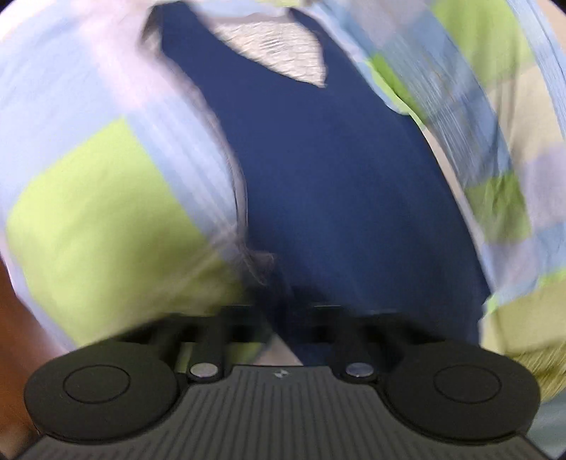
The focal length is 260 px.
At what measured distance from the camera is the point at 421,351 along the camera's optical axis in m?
0.063

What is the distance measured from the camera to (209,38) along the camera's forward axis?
18.8 centimetres

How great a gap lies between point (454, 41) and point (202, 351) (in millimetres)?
487

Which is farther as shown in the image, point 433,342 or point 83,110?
point 83,110

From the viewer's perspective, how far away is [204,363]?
0.204ft

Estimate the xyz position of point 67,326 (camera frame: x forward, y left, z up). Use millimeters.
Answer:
(101, 120, -50)

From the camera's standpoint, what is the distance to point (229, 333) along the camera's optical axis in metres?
0.081

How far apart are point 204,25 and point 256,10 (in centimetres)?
10.2

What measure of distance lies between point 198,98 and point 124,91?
57 millimetres

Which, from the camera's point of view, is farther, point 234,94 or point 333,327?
point 234,94

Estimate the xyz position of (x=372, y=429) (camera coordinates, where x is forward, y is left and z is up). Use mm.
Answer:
(41, -18, -39)

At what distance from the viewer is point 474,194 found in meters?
0.420

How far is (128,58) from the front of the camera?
139mm

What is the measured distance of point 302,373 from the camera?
0.197 ft

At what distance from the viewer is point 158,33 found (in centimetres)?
15.9

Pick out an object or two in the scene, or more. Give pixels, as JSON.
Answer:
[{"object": "navy shirt", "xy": [336, 176]}, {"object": "checked bedsheet", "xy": [88, 212]}]

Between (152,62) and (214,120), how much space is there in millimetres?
75

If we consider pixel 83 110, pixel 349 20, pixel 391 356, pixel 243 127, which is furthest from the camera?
pixel 349 20
